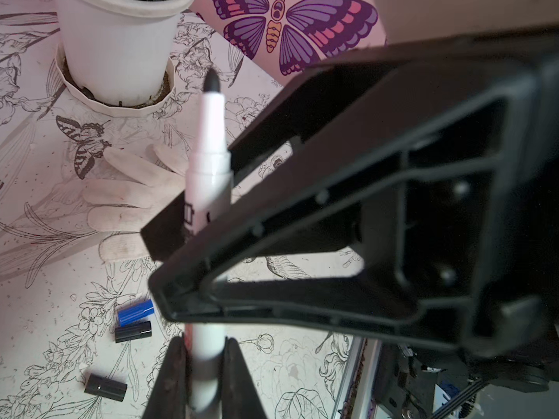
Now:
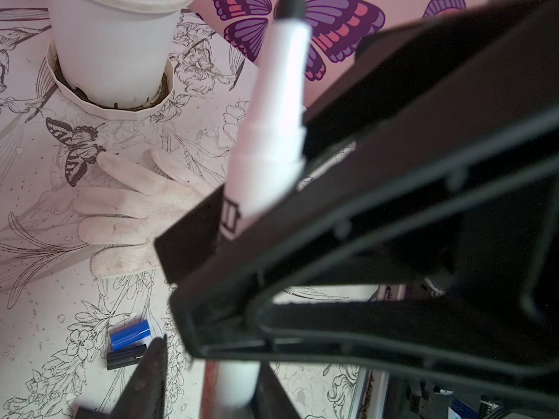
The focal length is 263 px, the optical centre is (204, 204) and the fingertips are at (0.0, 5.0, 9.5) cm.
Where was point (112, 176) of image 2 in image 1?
[118, 170]
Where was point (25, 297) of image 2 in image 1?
[41, 278]
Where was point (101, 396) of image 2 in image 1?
[110, 365]
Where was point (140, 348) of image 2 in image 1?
[145, 324]
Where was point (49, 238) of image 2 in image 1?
[61, 226]
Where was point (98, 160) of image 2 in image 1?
[105, 155]
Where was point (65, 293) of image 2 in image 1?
[76, 275]
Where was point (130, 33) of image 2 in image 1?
[133, 36]
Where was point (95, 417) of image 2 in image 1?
[105, 383]
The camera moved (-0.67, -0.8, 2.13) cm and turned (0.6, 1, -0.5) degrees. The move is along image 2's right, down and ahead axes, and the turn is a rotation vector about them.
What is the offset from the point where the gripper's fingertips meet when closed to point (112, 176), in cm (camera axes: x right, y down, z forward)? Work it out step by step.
Match in image 1: (118, 170)
Lens distortion: small
With the camera's turn undone = (118, 170) rotated by (-0.6, -1, 0.5) degrees = (113, 172)
Disparity in y = 172 − 176 = -4 px, too small to triangulate
Depth ≈ 29.8 cm
Right of the camera ≈ -10.5 cm
Down from the camera ≈ -2.9 cm
Offset = (right, down, depth) − fingertips = (-10.5, -2.9, 29.8) − (0.0, 5.0, 9.5) = (-10.5, -7.9, 20.3) cm
Between the fingers? no
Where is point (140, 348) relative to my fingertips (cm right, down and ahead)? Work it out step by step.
Match in image 1: (145, 324)
Lens distortion: small
With the camera's turn undone = (145, 324) rotated by (-0.6, -1, 0.5) degrees = (139, 327)
Disparity in y = 327 − 348 = -21 px
Pixels from centre = 327 − 204 = 123 px
Depth = (focal length × move down − pixels from centre × move ahead) / disparity = (263 × (-0.8) − 123 × 2.13) / (-21) = (-210.4 − 261.99) / (-21) = -472.39 / (-21) = 22.5 cm
Right of the camera ≈ -5.5 cm
Down from the camera ≈ 11.5 cm
Offset = (right, down, depth) − fingertips = (-5.5, 11.5, 22.5) − (0.0, 5.0, 9.5) = (-5.5, 6.5, 13.0) cm
Between the fingers? no
